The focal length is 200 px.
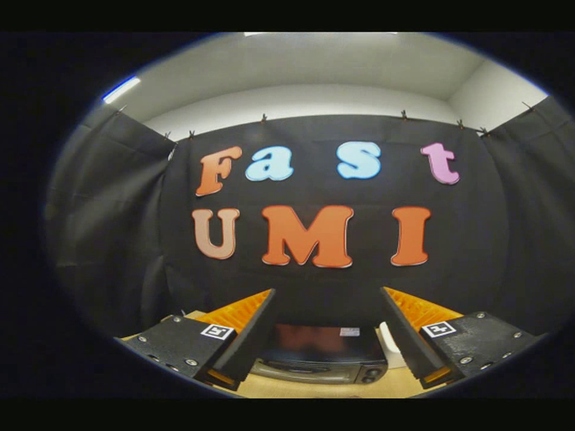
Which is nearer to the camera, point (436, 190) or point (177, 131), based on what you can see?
point (436, 190)

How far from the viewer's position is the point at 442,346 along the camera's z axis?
40mm

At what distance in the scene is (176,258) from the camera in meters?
0.817

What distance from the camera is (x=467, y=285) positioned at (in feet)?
1.445

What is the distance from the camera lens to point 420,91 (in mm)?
1341

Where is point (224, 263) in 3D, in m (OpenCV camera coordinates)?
(-0.252, 0.205, 0.717)

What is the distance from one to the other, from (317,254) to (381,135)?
55.9 centimetres

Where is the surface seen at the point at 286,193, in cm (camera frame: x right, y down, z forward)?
(-0.7, -8.9, 67.9)

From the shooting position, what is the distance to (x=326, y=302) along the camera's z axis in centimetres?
58.1

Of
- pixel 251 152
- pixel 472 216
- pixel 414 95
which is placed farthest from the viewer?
pixel 414 95

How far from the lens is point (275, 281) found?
0.640 meters

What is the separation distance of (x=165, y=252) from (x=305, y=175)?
798mm

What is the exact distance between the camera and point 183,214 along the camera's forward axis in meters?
0.844

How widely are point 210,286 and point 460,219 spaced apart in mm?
1030

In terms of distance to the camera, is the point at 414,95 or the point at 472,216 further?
the point at 414,95

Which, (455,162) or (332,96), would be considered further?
(332,96)

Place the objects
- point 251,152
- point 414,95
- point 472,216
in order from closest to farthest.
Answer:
point 472,216
point 251,152
point 414,95

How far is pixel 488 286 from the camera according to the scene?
0.402 metres

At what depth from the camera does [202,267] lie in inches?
30.27

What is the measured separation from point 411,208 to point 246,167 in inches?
25.00

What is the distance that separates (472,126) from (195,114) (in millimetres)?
2929

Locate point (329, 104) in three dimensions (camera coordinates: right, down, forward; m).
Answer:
(0.322, -1.178, 1.505)

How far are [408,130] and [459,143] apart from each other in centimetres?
25.7
